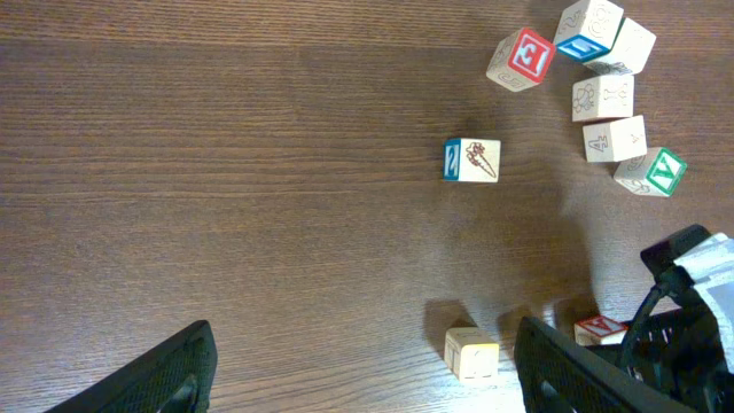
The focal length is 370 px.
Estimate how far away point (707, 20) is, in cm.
32.3
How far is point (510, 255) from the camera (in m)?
0.309
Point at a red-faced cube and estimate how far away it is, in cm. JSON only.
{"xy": [598, 330], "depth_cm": 30.8}
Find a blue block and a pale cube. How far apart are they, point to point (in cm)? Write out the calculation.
Blue block: pixel (579, 47), depth ~ 28.1 cm
Pale cube: pixel (615, 141), depth ~ 28.1 cm
Gap across the image ~ 7.7 cm
Depth gap = 28.1 - 28.1 = 0.0 cm
Distance = sqrt(gap across the image**2 + depth gap**2) = sqrt(7.7**2 + 0.0**2) = 7.7 cm
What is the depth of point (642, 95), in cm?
31.9
